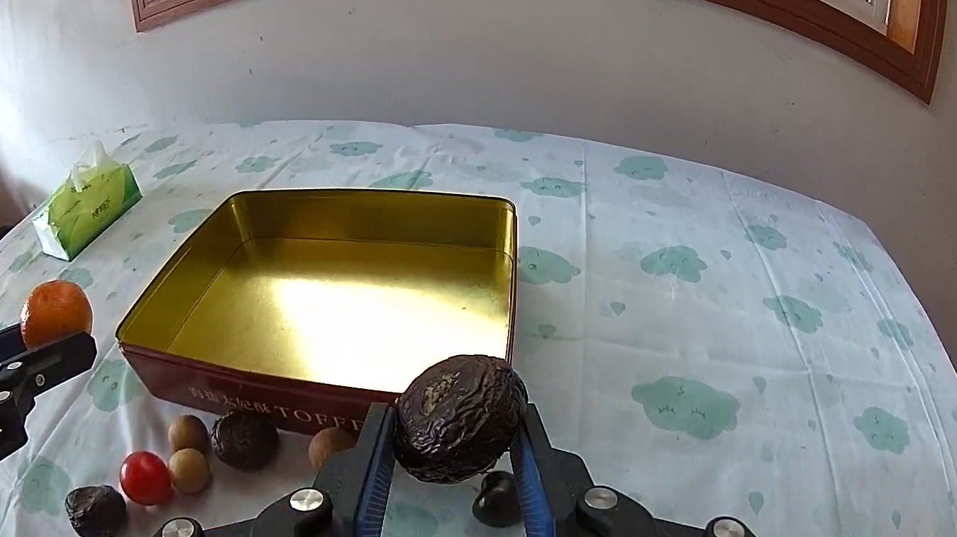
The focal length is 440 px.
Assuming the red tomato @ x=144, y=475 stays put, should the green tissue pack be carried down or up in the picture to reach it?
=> down
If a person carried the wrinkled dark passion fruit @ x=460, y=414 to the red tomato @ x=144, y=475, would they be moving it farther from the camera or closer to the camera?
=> farther
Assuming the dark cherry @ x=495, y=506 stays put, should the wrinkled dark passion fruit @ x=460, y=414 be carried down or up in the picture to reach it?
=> down
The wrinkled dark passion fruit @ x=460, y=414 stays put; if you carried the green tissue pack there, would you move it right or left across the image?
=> right
